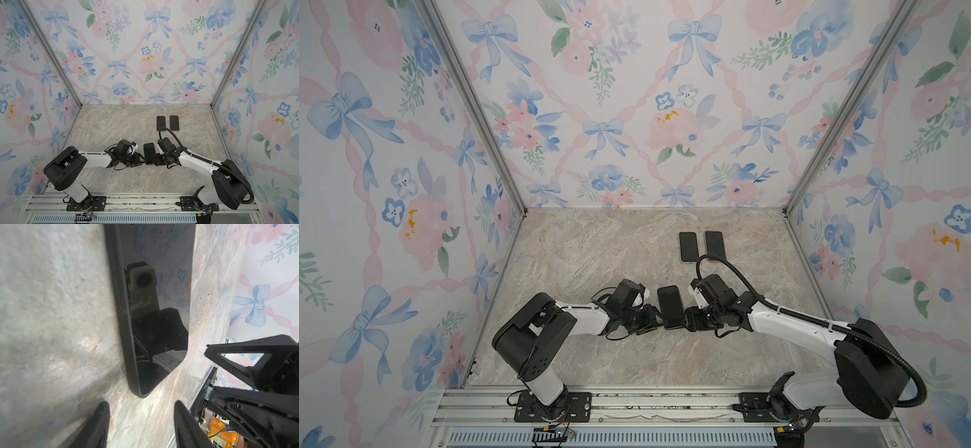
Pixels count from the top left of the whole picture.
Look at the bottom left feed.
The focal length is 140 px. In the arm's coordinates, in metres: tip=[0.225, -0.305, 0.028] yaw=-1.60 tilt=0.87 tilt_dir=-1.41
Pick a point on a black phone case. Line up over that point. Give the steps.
Black phone case: at (117, 296)
Going straight down, the gripper lands at: (120, 393)
Gap right in the picture ≈ 0.000 m
Gap up in the picture ≈ 0.068 m
Picture right, in the arm's axes = (cos(yaw), sin(yaw)) = (cos(-1.60), sin(-1.60)) = (-0.029, -1.000)
Picture up, in the arm's axes = (-sin(yaw), cos(yaw)) = (1.000, -0.029)
Move = gap right × picture right + gap up × picture up = 0.000 × (-0.029, -1.000) + 0.068 × (1.000, -0.029) = (0.068, -0.002) m
New position = tip + move = (0.225, -0.305) + (0.068, -0.002) = (0.293, -0.307) m
Length of the move = √(0.068² + (-0.002)²) = 0.068 m
Lined up before the move (within 0.02 m)? 0.068 ≥ 0.02, so no
